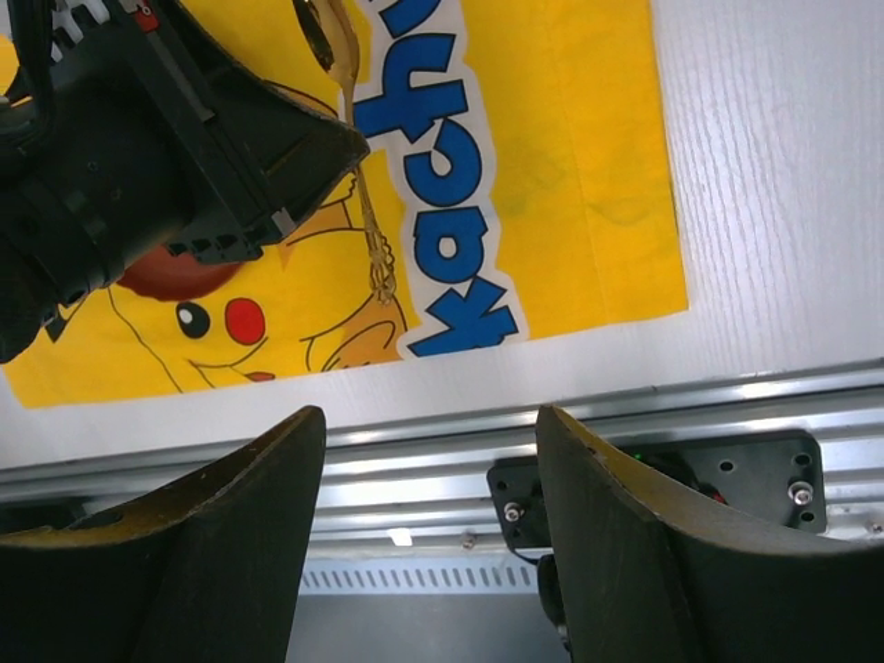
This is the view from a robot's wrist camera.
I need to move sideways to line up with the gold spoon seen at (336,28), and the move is 2.1 inches left.
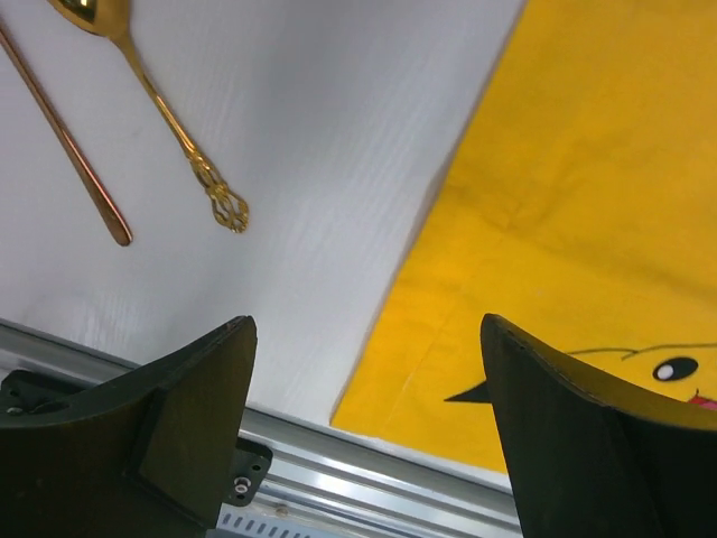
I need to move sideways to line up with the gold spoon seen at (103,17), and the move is 4.8 inches left.
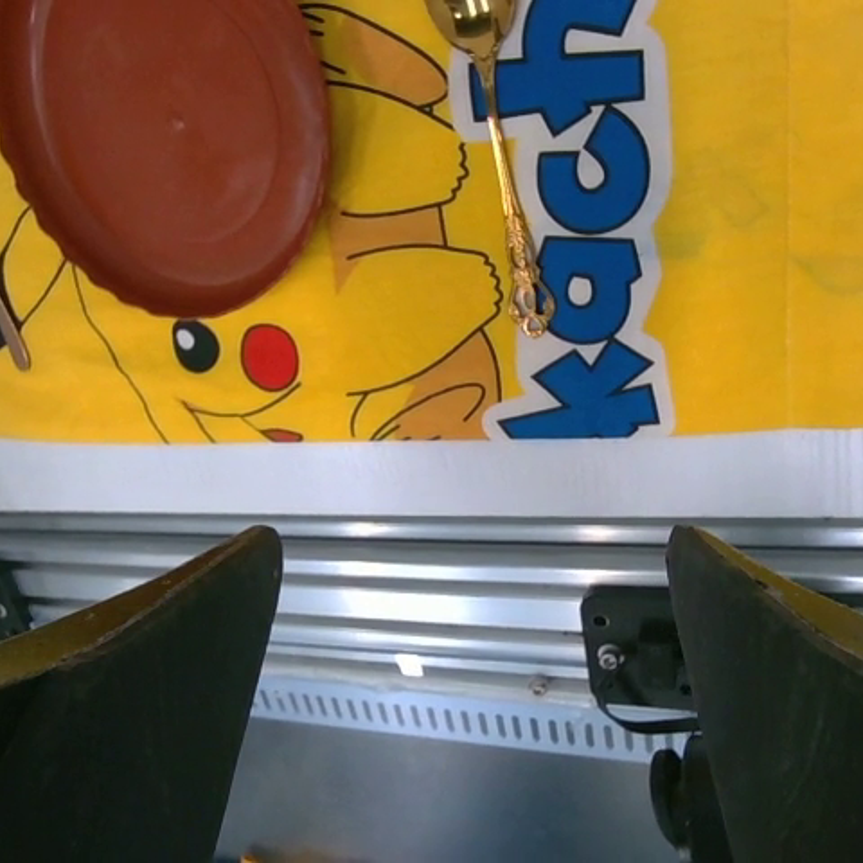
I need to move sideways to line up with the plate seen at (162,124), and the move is 5.7 inches left.
